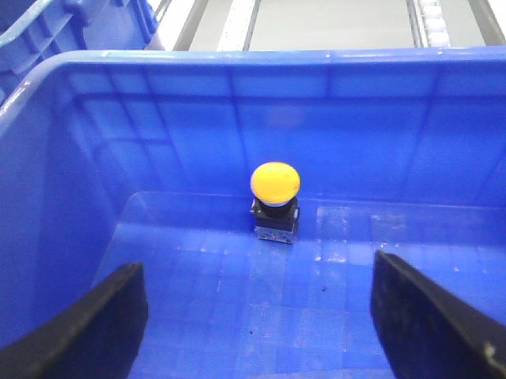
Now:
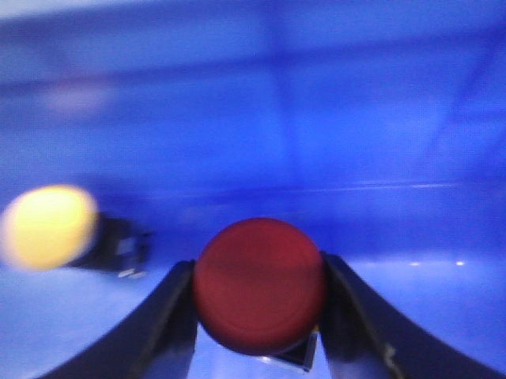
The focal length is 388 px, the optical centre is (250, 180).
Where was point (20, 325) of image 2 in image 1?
[204, 266]
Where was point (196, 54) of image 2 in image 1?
[394, 94]
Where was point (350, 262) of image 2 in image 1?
[435, 248]
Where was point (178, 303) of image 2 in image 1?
on the gripper
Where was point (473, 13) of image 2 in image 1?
out of view
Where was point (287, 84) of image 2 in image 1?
[428, 116]
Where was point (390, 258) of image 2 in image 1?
[461, 247]
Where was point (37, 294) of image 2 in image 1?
[216, 248]
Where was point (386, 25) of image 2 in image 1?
[485, 90]
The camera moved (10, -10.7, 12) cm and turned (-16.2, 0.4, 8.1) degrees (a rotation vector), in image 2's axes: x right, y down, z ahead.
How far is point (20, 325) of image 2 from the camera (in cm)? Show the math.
Same point in image 1: (204, 266)
Lens distortion: small
With the camera's turn undone = (204, 266) rotated by (16.2, -0.4, -8.1) degrees = (207, 161)
Parallax in x = 207 - 20 = 187 px
Pixels from centre = 207 - 250 = -43 px
Depth = (focal length × move right - pixels from centre × move ahead) / parallax = (388 × 10 - (-43) × 12) / 187 = (3880 - (-516)) / 187 = 4396 / 187 = 23.5 cm
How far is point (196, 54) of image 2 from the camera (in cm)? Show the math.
Same point in image 1: (394, 94)
Lens distortion: small
With the camera's turn undone = (394, 94) rotated by (16.2, -0.4, -8.1) degrees = (385, -55)
Parallax in x = 385 - 196 = 189 px
Pixels from centre = 385 - 250 = 135 px
Depth = (focal length × move right - pixels from centre × move ahead) / parallax = (388 × 10 - 135 × 12) / 189 = (3880 - 1620) / 189 = 2260 / 189 = 12.0 cm
